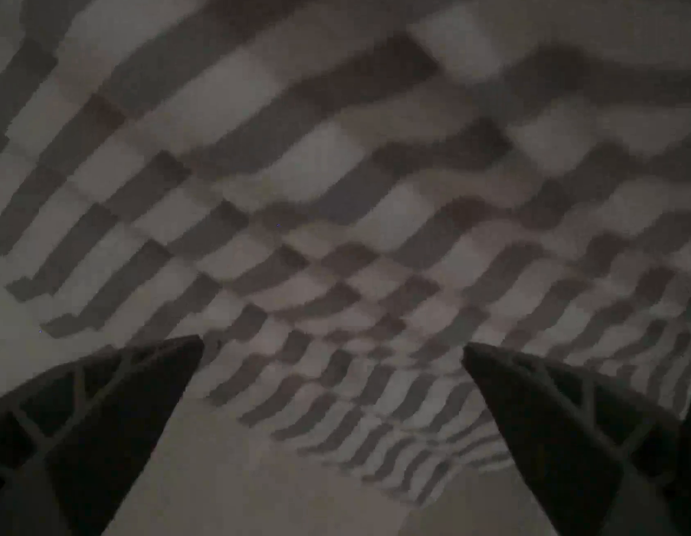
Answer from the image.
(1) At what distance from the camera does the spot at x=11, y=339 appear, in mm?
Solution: 262 mm
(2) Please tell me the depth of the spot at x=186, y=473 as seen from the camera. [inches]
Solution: 13.9 in
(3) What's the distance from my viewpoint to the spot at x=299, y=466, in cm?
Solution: 42.7 cm
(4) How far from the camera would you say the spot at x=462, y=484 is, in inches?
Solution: 20.4 in
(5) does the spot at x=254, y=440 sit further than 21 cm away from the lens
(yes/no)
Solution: yes
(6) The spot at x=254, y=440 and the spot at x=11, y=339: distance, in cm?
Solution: 23.5 cm
